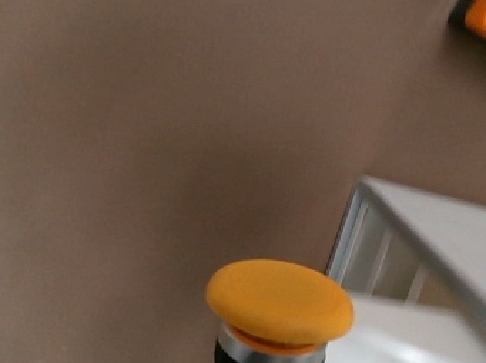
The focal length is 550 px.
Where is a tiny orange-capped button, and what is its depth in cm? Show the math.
Position in the image: (281, 303)
Edge pixels: (208, 303), (351, 303)
Apparent size = 351 − 208 = 143 px
Physical size ≈ 3.7 cm
Distance = focal length × physical size ÷ apparent size = 550 × 3.7 ÷ 143 = 14.2 cm
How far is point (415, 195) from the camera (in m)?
0.438
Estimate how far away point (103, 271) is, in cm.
46.1
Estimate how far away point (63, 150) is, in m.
0.421
